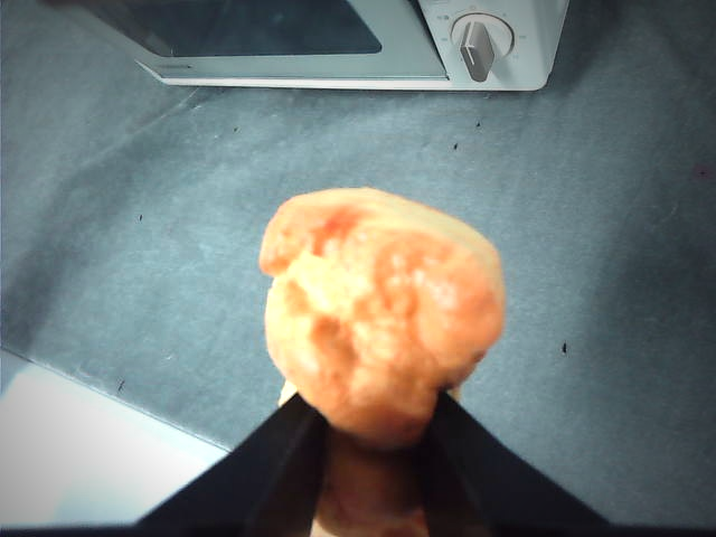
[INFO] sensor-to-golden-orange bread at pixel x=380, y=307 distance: 4 inches.
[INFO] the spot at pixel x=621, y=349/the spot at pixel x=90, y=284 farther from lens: The spot at pixel x=90, y=284.
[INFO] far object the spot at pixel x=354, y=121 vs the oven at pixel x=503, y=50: The spot at pixel x=354, y=121.
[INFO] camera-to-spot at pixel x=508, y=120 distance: 14 inches.
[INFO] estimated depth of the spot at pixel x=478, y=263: 4 inches.
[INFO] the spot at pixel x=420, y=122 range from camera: 15 inches.
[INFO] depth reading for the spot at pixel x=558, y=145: 13 inches.
